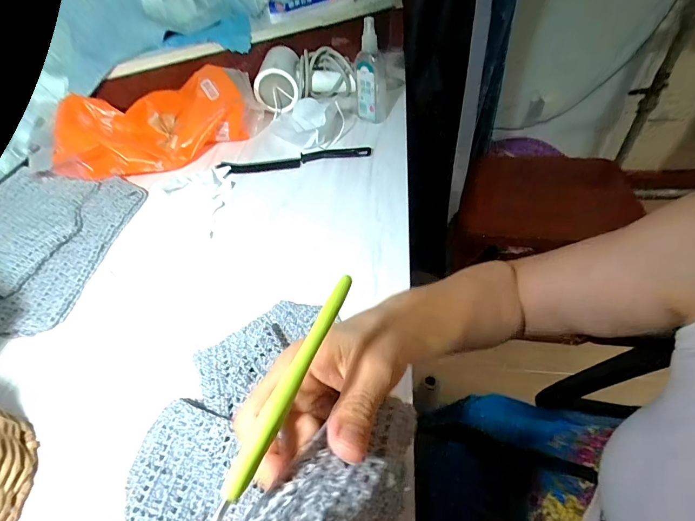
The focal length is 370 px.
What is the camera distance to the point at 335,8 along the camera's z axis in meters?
0.758

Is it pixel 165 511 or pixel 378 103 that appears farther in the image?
pixel 378 103

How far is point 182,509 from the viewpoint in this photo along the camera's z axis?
0.253 meters

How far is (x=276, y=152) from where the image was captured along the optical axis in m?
0.561

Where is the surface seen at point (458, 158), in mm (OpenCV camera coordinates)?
(238, -221, 795)

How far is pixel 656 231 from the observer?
23.4 centimetres

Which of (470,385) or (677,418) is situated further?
(470,385)

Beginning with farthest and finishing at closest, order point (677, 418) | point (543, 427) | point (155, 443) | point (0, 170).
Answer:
point (0, 170) > point (543, 427) > point (155, 443) > point (677, 418)

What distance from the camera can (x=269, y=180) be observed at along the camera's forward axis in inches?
20.60

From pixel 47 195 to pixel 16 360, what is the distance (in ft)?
0.901

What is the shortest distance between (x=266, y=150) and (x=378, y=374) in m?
0.465

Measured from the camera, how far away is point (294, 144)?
1.837 ft

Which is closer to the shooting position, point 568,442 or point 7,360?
point 7,360

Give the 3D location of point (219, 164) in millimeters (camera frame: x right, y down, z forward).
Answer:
(-191, -144, 548)

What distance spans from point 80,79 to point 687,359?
803mm

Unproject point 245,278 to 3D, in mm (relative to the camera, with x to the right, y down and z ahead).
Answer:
(-131, 23, 475)

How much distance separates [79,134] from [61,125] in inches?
0.87

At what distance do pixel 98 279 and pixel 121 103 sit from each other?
39.0cm

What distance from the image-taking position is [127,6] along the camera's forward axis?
646mm

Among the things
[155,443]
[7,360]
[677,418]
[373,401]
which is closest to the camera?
[373,401]

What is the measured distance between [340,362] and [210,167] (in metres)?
0.451

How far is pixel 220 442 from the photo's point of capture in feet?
0.842

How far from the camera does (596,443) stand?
41.6 cm
